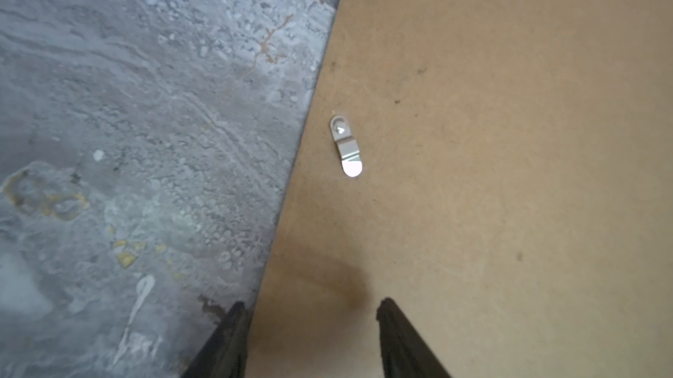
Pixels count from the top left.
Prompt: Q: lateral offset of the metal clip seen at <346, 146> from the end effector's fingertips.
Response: Measured left/right from the fingertips, the metal clip seen at <346, 146> sits 0.014 metres right.

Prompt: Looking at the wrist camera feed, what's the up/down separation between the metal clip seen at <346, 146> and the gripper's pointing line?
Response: Relative to where the jaws point in the wrist view, the metal clip seen at <346, 146> is 0.048 metres up.

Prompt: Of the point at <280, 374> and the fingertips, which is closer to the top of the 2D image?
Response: The fingertips are nearer the top of the 2D image than the point at <280, 374>.

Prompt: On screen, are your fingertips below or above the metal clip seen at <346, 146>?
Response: The fingertips appear below the metal clip seen at <346, 146> in the camera image.

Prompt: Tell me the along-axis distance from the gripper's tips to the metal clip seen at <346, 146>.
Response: To be level with the metal clip seen at <346, 146>, the gripper must still advance 0.033 metres.

